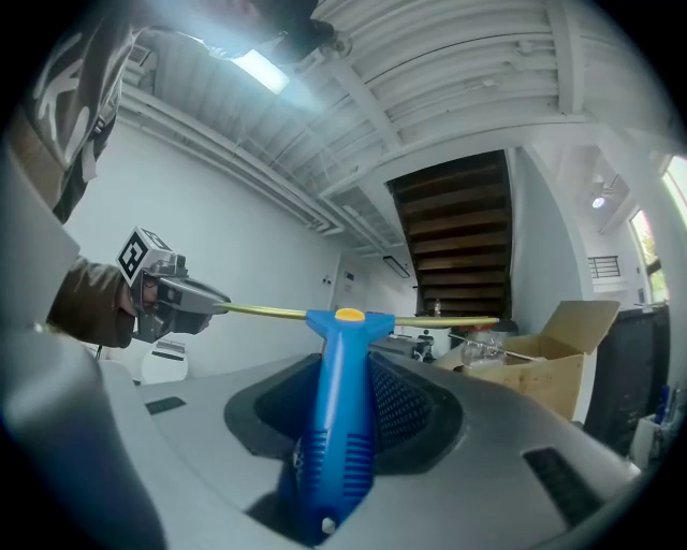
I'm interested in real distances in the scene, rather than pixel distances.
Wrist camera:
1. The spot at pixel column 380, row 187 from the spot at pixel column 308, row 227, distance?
1.29 m
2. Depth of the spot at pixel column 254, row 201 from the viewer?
1.88 m
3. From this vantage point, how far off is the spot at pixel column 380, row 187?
1.67 m
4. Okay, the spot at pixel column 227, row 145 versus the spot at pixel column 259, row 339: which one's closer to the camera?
The spot at pixel column 227, row 145
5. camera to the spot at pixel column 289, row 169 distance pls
1.86 m
